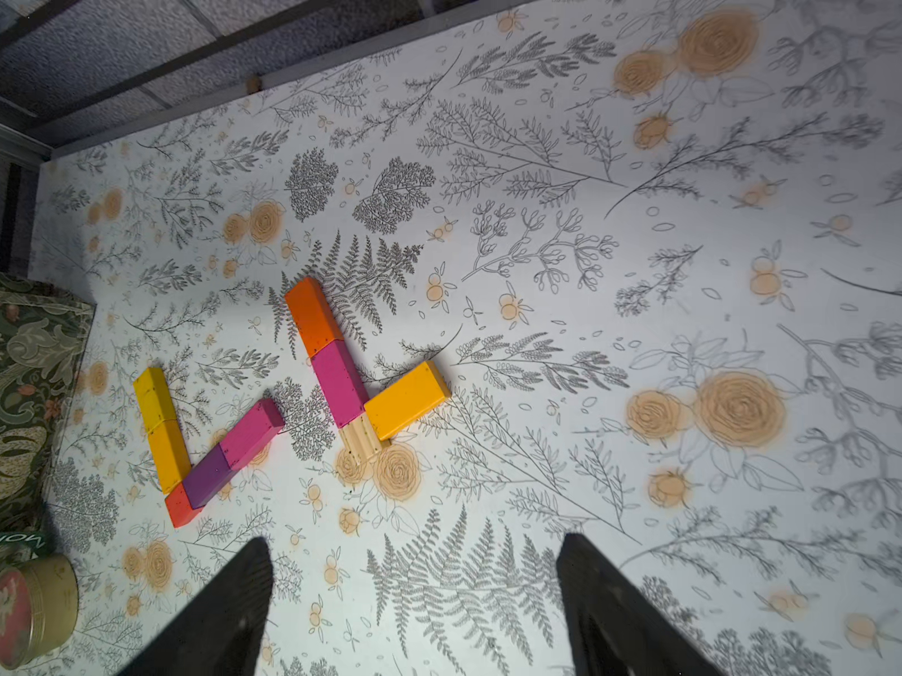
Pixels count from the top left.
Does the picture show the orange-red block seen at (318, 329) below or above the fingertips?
above

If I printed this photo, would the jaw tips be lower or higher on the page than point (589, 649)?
higher

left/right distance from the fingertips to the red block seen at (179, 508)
left 22.3 cm

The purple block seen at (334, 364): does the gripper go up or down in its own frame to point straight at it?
down

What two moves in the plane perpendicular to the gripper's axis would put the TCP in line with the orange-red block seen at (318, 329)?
left 7.9 cm, down 4.5 cm

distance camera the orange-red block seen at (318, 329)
around 31.3 cm

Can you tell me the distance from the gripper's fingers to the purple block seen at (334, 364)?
around 22.0 cm

